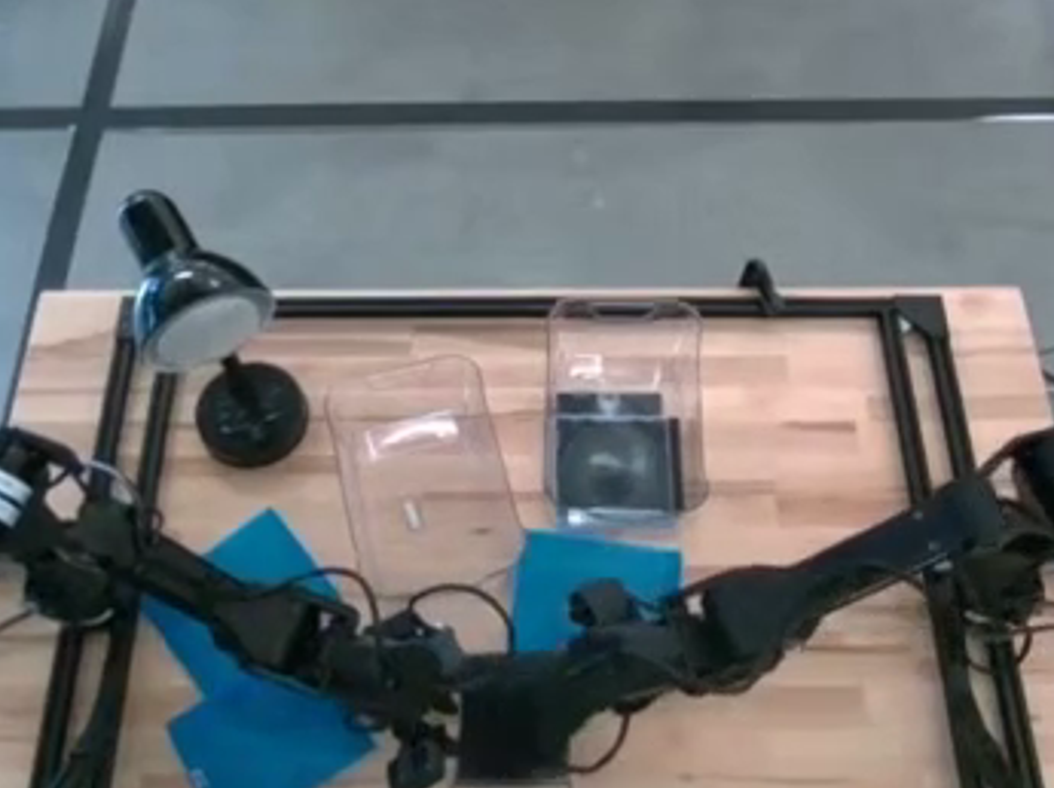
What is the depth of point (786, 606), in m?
0.719
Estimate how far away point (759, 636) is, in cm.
72.3
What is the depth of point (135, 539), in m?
0.692
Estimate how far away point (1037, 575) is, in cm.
86.8
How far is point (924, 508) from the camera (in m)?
0.675
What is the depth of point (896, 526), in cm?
68.4
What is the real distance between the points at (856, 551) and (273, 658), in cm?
46.2
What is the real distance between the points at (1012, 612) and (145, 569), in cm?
75.7
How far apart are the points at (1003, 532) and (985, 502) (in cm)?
2.3
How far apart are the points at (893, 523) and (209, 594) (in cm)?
50.6
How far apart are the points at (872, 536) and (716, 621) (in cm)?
13.2
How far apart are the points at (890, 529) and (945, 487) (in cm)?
4.7
